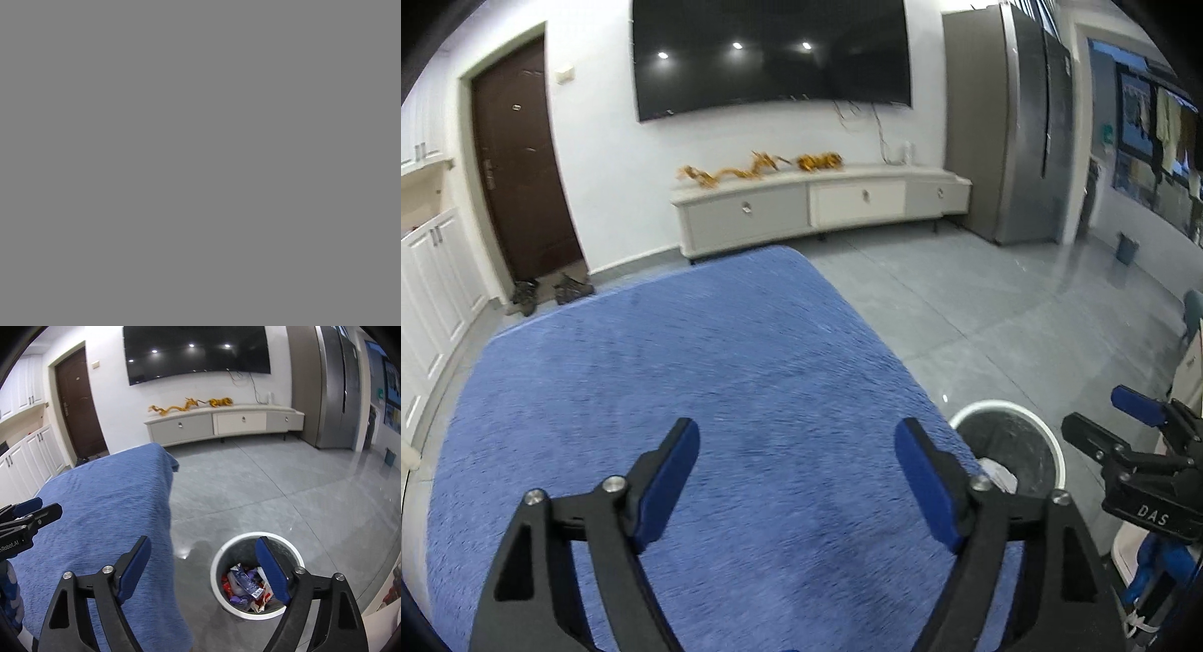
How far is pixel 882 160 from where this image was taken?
1674mm

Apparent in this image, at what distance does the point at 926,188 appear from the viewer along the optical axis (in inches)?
61.57

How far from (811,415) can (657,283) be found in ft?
1.089

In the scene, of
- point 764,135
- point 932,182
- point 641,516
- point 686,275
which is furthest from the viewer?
point 932,182

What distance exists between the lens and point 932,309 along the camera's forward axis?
1.141 metres

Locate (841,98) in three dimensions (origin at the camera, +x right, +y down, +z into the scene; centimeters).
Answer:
(24.2, -131.5, 130.5)

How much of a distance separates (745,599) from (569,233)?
2.517m

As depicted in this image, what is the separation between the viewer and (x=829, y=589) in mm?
137

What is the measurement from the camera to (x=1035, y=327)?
3.353 feet

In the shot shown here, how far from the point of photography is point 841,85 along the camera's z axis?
124.8 cm

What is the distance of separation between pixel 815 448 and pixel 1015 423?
0.456 m

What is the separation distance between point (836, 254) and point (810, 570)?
151.8 cm

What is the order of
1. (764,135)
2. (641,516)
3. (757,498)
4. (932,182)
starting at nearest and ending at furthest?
1. (641,516)
2. (757,498)
3. (764,135)
4. (932,182)

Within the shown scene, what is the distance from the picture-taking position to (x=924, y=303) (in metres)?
1.177

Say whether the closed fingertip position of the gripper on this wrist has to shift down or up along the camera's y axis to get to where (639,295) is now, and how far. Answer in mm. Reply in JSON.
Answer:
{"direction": "up", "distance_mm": 98}

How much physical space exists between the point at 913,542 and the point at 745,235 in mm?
1435

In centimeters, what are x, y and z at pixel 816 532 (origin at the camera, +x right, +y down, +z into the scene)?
(1.2, 12.4, 16.8)

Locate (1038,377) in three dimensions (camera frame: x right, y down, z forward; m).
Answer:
(0.828, 0.135, 0.815)

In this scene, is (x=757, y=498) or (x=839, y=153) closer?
(x=757, y=498)

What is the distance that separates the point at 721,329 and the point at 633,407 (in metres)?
0.130

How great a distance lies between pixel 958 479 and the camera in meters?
0.070

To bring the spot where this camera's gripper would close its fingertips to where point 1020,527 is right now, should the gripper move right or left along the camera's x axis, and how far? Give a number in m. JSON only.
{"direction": "right", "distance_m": 0.059}

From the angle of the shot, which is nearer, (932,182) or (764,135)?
(764,135)

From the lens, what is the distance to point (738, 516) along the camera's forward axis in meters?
0.178

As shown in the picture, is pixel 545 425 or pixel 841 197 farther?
pixel 841 197

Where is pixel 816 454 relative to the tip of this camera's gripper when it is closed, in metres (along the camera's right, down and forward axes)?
(0.015, 0.051, 0.084)

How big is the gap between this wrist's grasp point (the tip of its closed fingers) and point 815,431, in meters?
0.108
